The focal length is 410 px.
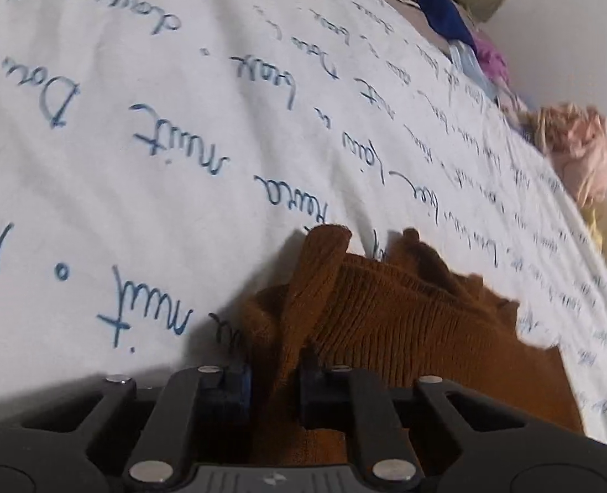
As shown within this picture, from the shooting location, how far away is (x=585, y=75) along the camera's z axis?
1.583m

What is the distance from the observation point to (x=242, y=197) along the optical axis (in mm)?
166

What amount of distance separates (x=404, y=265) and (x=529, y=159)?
478 mm

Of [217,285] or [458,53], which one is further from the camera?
[458,53]

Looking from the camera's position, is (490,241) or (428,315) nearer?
(428,315)

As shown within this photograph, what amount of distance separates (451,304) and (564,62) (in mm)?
2140

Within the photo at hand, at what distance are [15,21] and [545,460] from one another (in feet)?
0.704

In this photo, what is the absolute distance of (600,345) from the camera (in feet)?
1.647

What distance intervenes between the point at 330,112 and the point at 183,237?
0.447 feet

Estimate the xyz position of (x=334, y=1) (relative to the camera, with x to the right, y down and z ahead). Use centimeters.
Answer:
(3.1, -21.7, 32.0)

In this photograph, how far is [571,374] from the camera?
0.395 metres

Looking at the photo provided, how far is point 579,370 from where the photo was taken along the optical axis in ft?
1.369

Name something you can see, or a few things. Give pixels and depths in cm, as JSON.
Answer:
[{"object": "bed sheet", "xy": [58, 132], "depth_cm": 11.7}]

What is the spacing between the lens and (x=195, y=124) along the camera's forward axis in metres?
0.160

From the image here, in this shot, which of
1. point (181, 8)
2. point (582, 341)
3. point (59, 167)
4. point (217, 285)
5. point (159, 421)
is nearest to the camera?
point (159, 421)

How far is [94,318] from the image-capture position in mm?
107

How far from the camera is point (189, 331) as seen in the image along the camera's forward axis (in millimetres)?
130

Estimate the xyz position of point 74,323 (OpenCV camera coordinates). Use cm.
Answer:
(-6.4, 2.1, 10.2)
